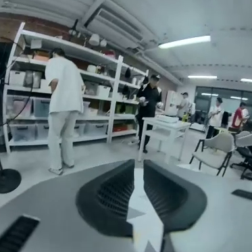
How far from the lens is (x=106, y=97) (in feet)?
6.91

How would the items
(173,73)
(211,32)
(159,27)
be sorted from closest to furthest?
(211,32) < (159,27) < (173,73)

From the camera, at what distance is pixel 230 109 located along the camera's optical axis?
3632 millimetres

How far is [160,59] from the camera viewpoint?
11.124ft

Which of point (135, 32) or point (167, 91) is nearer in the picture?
point (135, 32)

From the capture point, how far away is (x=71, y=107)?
106.4 cm

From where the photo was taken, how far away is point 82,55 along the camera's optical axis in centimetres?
181.4

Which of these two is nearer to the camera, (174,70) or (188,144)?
(188,144)

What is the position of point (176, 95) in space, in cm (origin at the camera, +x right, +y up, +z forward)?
(272.3, 160.9, 490.4)

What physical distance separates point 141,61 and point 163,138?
298.4 centimetres

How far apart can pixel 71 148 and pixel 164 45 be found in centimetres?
285.5

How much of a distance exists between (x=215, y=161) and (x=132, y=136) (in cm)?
217.9

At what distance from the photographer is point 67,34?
1636 mm

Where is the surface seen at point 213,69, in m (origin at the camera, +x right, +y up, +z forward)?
(3.273, 2.081, 2.660)

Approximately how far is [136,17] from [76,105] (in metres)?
2.29

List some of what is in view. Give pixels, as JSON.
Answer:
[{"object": "tablecloth", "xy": [140, 209]}]

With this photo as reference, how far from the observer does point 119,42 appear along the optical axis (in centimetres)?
220.9

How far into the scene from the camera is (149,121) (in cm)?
157.7
